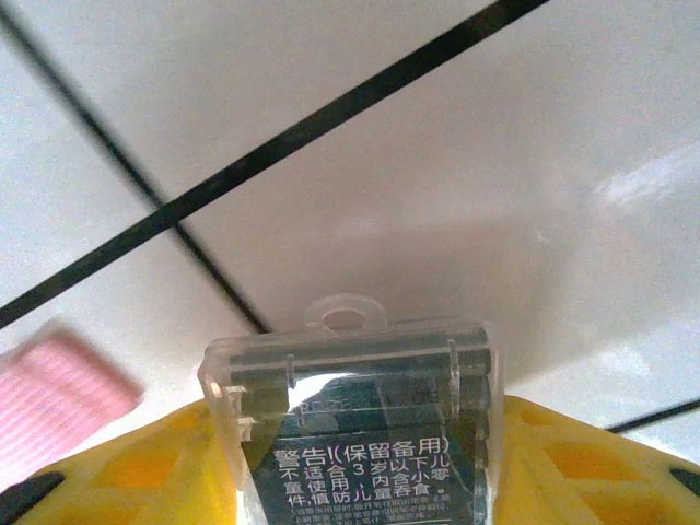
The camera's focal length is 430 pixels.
(1) Can you tell me which is farther away, the spot at [256, 264] or the spot at [568, 33]?
Solution: the spot at [256, 264]
(2) Can you measure the pink bag strap at [55, 394] to the spot at [156, 44]? Use inches.
Solution: approximately 3.5 inches
(3) Work out how far the spot at [156, 44] is from the camera's viewpoint. Use inches.
Solution: approximately 2.7 inches
(4) How far is the spot at [568, 33] located from the spot at [664, 293]? Use inches.
Solution: approximately 2.2 inches
(5) depth from camera for the pink bag strap at [55, 394]
Use inches.
Solution: approximately 4.2 inches
(6) What is the depth value of the spot at [475, 25]? Use inches.
Solution: approximately 2.6 inches
(7) please estimate depth for the spot at [558, 123]
Use inches.
Solution: approximately 2.9 inches
(8) I need the actual distance from the spot at [475, 25] to the spot at [51, 279], not the on-screen one. Use inches.
Solution: approximately 3.7 inches
